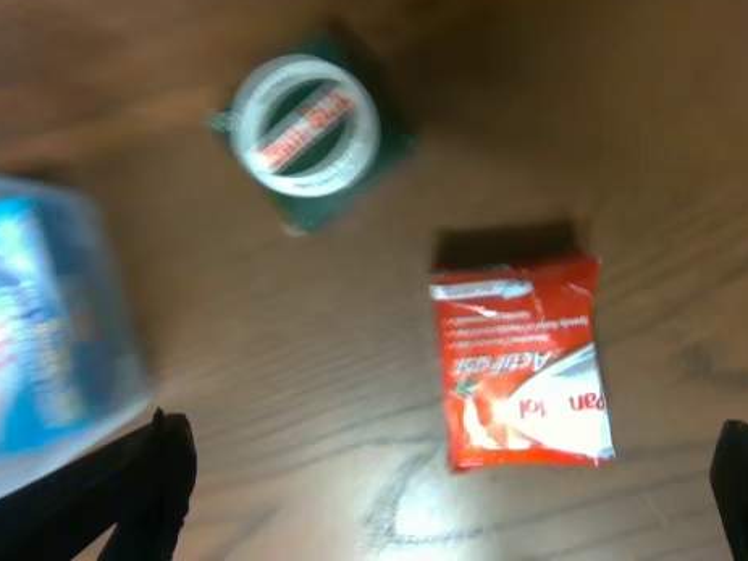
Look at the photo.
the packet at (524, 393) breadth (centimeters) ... 5.9
